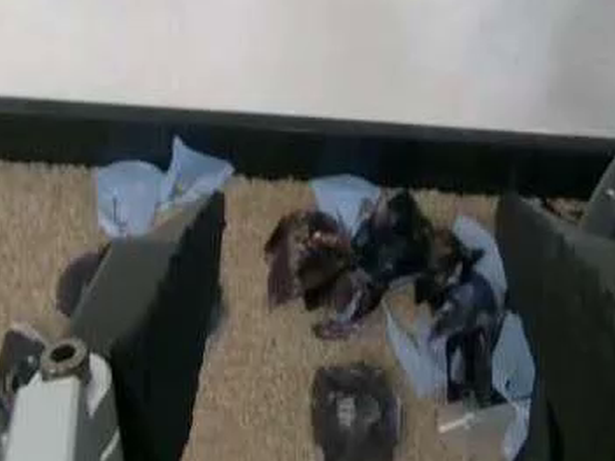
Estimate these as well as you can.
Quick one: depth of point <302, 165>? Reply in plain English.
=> The range from the camera to point <302, 165> is 44.9 centimetres.
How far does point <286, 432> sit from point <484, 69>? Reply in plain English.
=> Measured in 3D, the distance from point <484, 69> to point <286, 432> is 23.0 centimetres.
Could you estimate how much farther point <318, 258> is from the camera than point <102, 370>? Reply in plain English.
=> Behind point <102, 370>, at a greater camera distance, sits point <318, 258>, by 34.9 centimetres.
